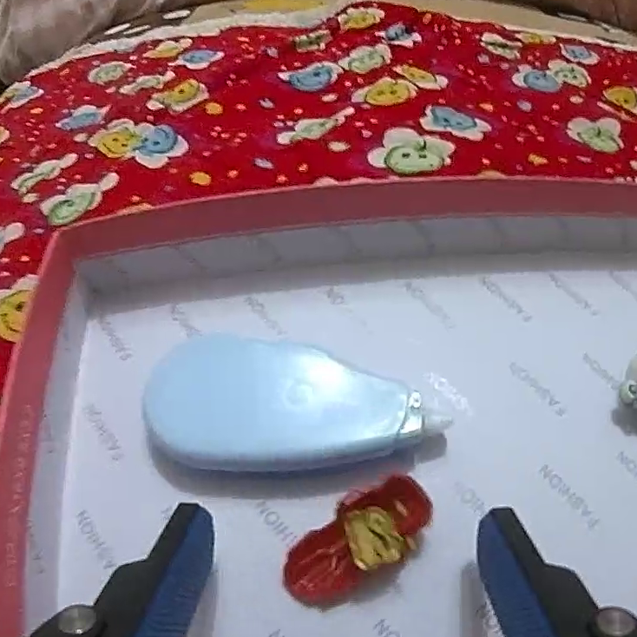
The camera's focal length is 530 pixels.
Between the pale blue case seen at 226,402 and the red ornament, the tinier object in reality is the red ornament.
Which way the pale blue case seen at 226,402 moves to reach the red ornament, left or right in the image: right.
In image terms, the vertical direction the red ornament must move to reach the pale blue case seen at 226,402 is up.
